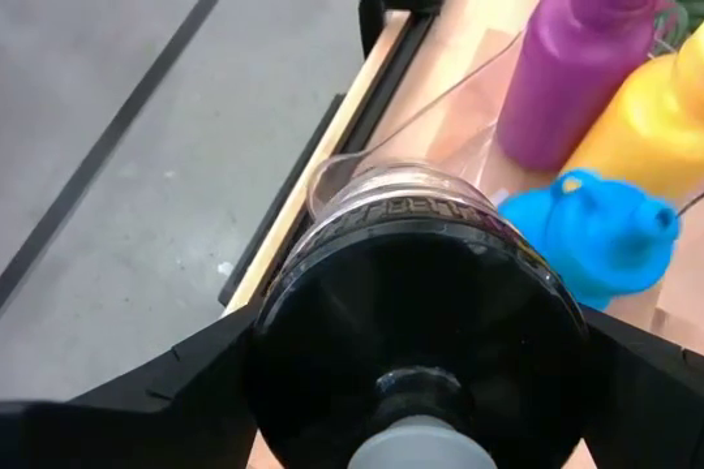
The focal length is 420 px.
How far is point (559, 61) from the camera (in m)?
0.249
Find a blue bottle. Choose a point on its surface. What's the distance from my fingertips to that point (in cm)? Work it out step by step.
Where the fingertips would meet: at (415, 312), depth ≈ 11.0 cm
Blue bottle: at (600, 228), depth ≈ 15.6 cm
Ahead = object depth - fingertip depth = 15.6 - 11.0 = 4.6 cm
Right of the fingertips ≈ 7.3 cm
Down from the fingertips ≈ -2.3 cm
Total distance = √(ahead² + right² + down²) = √(4.6² + 7.3² + (-2.3)²) = 8.9 cm
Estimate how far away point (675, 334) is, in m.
0.321
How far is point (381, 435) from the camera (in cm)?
6.2
